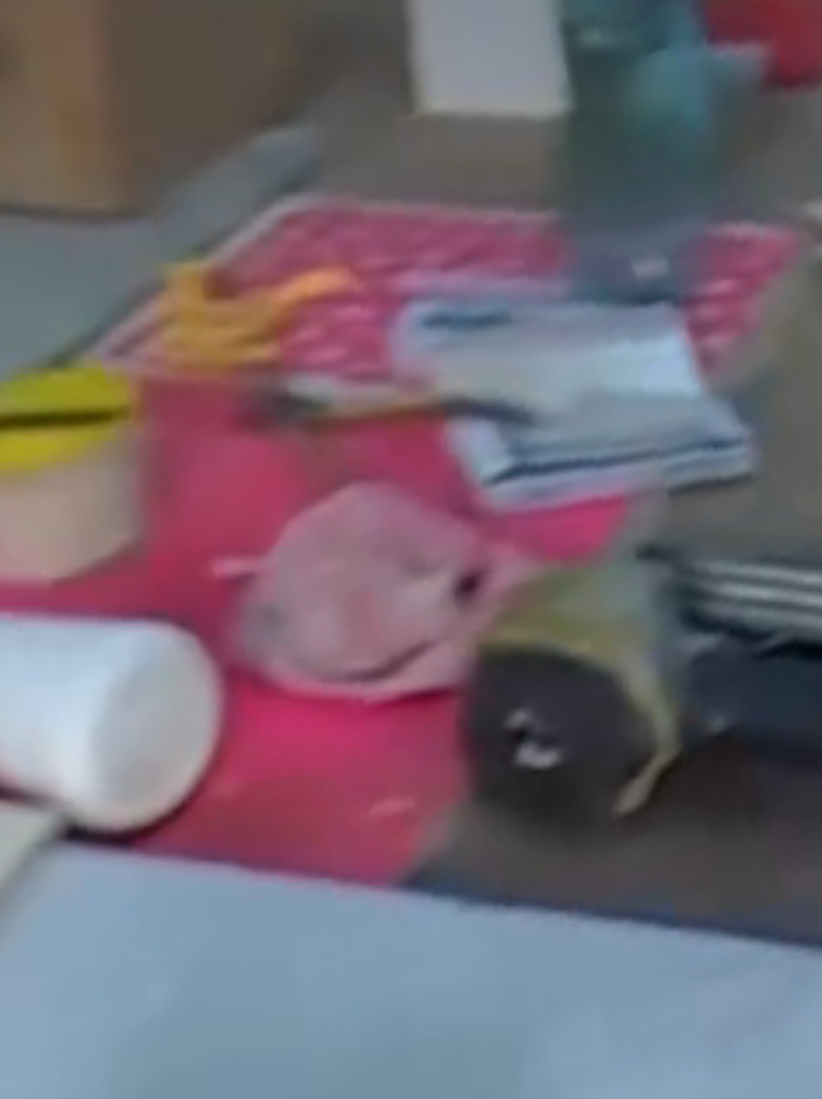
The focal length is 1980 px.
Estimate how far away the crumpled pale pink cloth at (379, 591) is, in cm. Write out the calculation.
Edges: (216, 566), (541, 566)
True size ~ 12.4 cm
Size in the image = 541 - 216 = 325 px
Distance = focal length * true size / size in the image = 1980 * 12.4 / 325 = 75.5 cm
